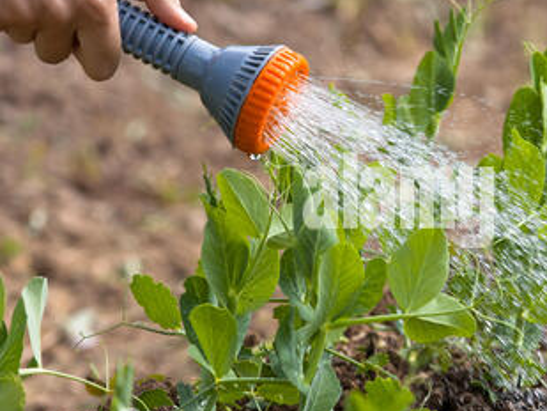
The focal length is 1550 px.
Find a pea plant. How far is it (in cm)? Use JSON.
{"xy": [540, 215], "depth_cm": 87.0}
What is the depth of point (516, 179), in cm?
86.8
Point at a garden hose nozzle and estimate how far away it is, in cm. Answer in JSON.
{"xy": [220, 75], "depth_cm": 91.1}
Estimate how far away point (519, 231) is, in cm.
86.8
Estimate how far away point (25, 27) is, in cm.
92.8
